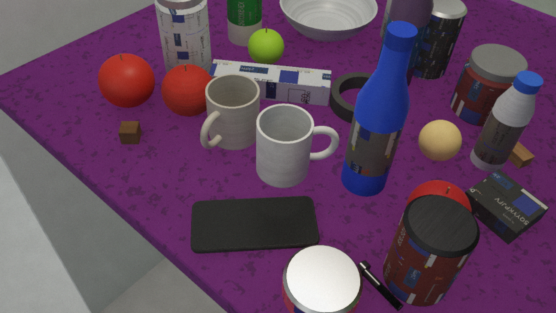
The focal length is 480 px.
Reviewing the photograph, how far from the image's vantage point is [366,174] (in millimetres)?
591

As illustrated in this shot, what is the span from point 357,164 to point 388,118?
0.09 meters

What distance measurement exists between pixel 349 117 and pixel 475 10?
1.457 ft

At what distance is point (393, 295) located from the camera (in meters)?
0.52

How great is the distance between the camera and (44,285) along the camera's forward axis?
1.53 meters

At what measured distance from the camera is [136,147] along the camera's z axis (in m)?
0.67

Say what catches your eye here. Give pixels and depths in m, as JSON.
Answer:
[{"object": "bowl", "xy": [329, 17], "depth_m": 0.908}, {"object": "bolt", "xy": [378, 285], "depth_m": 0.523}, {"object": "jar", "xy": [485, 81], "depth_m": 0.666}, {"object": "bottle", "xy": [506, 122], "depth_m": 0.598}]

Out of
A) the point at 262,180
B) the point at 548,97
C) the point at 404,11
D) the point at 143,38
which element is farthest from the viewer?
the point at 143,38

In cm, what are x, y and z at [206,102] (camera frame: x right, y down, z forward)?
(-9.4, -7.2, 63.5)

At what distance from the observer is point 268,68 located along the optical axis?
0.74 m

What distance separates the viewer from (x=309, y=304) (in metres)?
0.48

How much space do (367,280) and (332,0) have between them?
22.87 inches

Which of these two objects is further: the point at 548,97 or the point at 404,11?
the point at 548,97

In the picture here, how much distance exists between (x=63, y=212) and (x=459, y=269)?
95.7 cm

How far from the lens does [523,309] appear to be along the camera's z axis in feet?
1.72

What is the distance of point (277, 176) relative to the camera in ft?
2.01

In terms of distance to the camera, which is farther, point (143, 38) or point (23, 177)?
point (23, 177)

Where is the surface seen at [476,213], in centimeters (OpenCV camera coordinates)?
(25.0, 7.1, 60.2)
